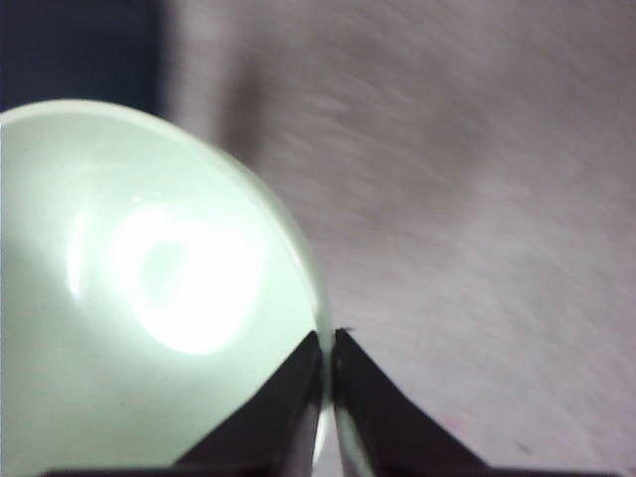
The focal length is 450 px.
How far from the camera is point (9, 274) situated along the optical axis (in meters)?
0.147

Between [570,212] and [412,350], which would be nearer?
[570,212]

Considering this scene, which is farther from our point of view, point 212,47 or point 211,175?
point 212,47

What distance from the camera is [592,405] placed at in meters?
0.222

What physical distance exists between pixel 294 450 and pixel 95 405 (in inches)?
4.35

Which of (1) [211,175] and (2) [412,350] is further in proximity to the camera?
(2) [412,350]

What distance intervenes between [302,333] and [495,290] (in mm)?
128

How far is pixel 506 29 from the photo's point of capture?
208 millimetres

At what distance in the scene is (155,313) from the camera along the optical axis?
165mm

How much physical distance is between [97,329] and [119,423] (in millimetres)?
34

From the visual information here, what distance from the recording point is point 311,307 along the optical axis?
0.110m

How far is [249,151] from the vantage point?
241mm

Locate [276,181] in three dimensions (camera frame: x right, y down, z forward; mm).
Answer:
(-27, -30, 240)

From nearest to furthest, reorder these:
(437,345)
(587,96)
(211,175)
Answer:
(211,175) < (587,96) < (437,345)

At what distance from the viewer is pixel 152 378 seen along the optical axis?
0.161m

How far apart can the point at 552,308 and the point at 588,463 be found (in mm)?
82

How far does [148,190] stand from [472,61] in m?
0.158

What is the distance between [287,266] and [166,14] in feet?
0.582

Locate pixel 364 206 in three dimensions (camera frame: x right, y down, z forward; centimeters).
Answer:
(1.9, -1.6, 23.2)

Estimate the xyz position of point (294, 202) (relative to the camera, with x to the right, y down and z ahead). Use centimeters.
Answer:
(-1.7, -1.9, 24.0)

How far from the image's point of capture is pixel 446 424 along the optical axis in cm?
23.9

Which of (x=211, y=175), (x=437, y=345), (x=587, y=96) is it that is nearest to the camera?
(x=211, y=175)

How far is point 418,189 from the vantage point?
0.740 feet
